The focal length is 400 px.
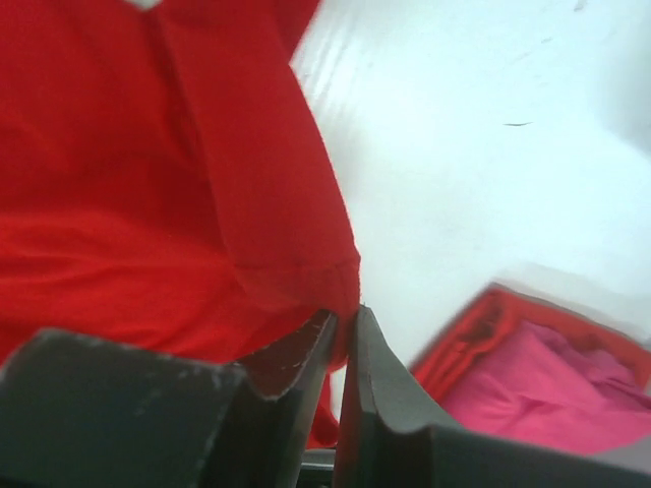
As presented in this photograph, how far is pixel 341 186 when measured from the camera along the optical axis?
0.254 meters

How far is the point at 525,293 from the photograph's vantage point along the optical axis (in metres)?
0.390

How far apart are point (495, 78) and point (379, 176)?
3.80 inches

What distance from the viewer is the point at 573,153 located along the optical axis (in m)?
0.316

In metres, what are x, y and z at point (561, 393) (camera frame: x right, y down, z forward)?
(0.222, 0.136, 0.371)

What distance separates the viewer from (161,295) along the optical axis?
0.280m

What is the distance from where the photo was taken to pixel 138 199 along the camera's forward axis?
0.804 feet

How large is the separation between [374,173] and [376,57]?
0.231 feet

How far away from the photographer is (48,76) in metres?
0.201

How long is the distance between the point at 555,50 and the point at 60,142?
310 mm

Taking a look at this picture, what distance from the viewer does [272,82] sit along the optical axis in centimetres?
18.8

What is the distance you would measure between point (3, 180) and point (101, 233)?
0.187ft

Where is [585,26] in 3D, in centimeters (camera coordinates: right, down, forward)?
(16.5, -14.2, 25.1)

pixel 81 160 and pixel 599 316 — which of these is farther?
pixel 599 316

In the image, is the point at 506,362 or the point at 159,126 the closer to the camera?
the point at 159,126

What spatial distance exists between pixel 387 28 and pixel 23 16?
176 millimetres

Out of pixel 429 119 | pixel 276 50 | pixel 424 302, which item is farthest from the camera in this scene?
pixel 424 302

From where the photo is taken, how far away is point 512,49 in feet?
0.807

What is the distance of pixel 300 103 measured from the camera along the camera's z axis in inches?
7.54

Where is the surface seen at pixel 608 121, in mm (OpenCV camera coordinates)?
(221, -100, 307)

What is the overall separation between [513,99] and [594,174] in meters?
0.131

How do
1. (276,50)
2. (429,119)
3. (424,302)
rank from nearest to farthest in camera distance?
(276,50), (429,119), (424,302)
